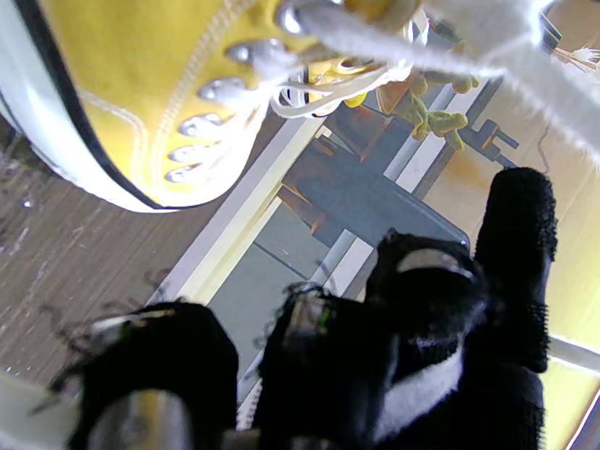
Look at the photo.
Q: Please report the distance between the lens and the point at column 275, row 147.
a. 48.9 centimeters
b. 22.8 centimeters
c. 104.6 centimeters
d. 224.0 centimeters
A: a
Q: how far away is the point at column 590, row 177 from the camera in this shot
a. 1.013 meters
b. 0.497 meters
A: b
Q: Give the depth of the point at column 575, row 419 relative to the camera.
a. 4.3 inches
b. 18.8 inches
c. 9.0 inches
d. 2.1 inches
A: b
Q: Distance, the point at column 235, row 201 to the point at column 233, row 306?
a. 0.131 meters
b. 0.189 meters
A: a
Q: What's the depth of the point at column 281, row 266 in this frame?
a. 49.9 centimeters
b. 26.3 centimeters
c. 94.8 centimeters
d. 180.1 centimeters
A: a
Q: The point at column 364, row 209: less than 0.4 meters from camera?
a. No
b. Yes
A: a
